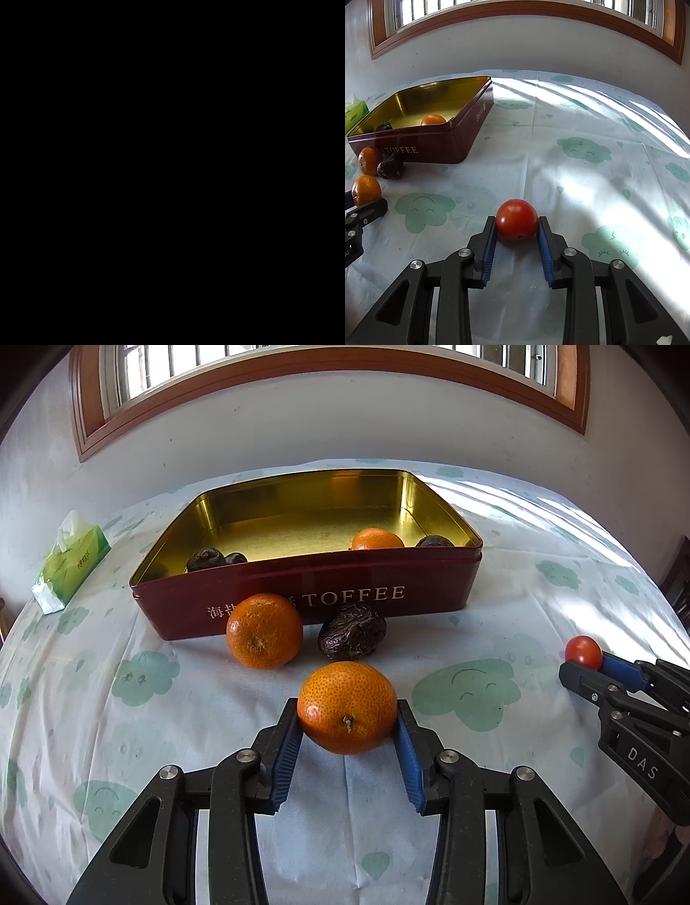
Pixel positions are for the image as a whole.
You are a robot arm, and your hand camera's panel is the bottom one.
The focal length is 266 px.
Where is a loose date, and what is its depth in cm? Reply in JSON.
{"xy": [351, 631], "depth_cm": 12.9}
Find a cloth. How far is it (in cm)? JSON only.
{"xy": [172, 723], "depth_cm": 12.2}
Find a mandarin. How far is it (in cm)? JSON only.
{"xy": [347, 706], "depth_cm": 9.6}
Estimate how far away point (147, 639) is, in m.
0.163
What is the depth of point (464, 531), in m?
0.163
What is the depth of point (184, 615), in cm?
14.7
